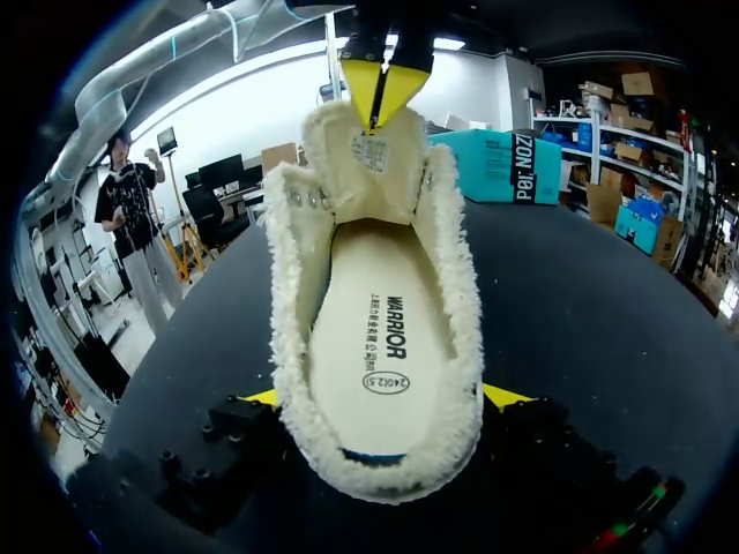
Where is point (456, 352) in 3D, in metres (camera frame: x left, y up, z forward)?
(-0.022, -0.018, 0.071)

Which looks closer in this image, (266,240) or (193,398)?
(193,398)

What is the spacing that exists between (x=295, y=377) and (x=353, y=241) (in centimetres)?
10.4

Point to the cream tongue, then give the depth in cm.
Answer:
[370,149], 11.3 cm

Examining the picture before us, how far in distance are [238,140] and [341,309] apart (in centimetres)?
359.8

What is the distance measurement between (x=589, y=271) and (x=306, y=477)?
293mm

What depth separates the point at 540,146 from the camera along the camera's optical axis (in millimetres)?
343

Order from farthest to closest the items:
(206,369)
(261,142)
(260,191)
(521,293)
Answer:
1. (261,142)
2. (260,191)
3. (521,293)
4. (206,369)

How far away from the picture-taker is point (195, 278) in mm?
2173

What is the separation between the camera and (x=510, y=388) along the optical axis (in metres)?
0.106

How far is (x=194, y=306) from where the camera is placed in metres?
0.202

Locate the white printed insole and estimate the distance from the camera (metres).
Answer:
(382, 345), 0.100 metres

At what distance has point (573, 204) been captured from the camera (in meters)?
2.044

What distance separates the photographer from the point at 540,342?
128 millimetres

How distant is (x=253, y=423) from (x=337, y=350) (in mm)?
45

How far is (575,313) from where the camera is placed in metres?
0.144

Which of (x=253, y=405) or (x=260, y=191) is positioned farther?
(x=260, y=191)

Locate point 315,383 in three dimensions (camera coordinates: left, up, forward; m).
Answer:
(0.025, -0.032, 0.080)

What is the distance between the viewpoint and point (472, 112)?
2.483 meters
